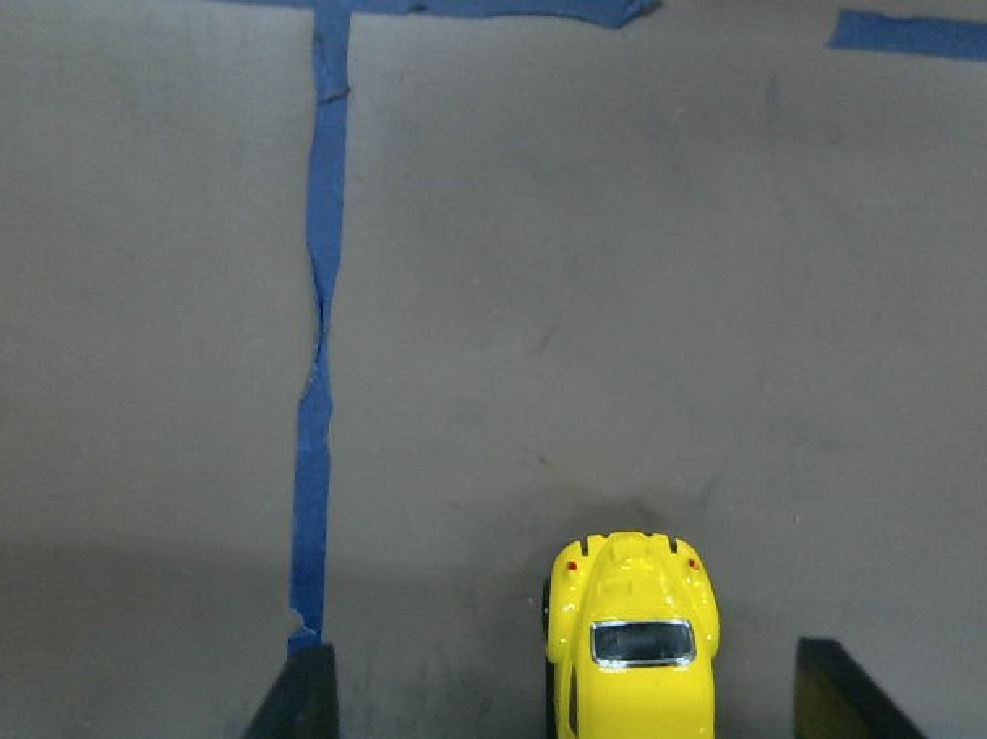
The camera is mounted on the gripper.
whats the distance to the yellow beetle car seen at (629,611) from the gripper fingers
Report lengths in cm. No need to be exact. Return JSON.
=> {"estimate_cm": 4}
